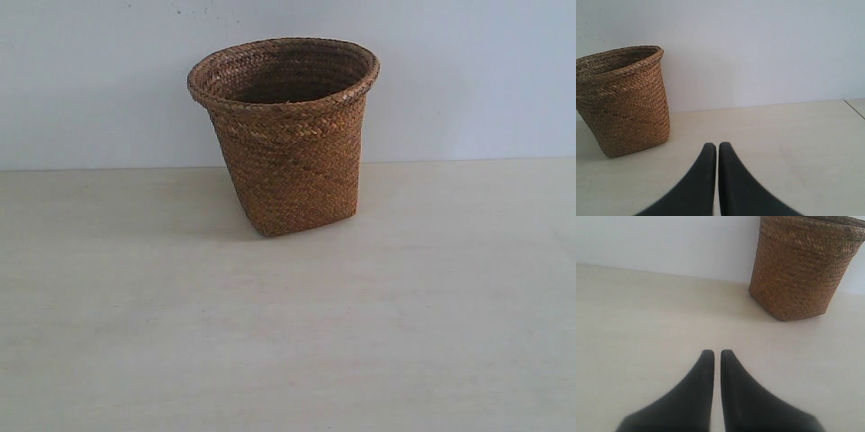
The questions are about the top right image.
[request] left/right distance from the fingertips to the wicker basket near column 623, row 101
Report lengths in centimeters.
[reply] Estimate: 21.2 cm to the left.
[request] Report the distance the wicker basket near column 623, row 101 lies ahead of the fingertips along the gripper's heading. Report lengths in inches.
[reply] About 14.6 in.
